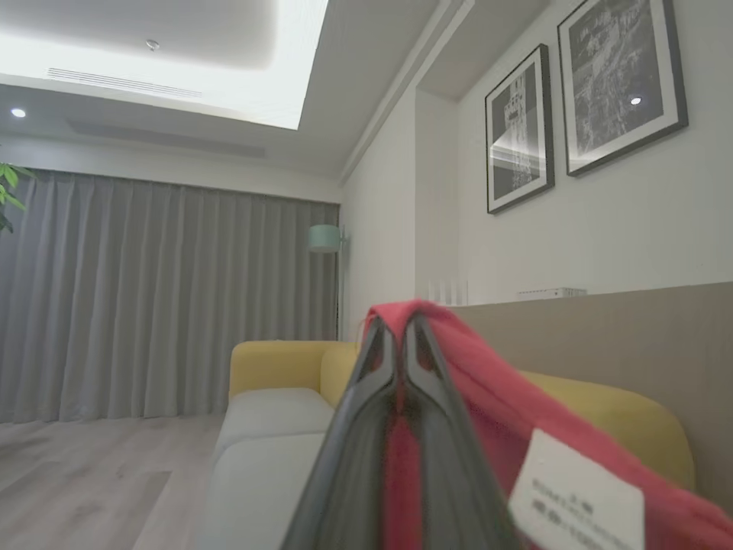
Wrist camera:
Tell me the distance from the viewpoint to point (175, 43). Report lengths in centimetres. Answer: 257.7 centimetres
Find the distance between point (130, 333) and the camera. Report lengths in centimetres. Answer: 336.7 centimetres
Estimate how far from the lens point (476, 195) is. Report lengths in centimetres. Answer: 198.7 centimetres
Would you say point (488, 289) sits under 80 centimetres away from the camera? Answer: Nope
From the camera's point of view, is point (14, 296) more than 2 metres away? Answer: Yep
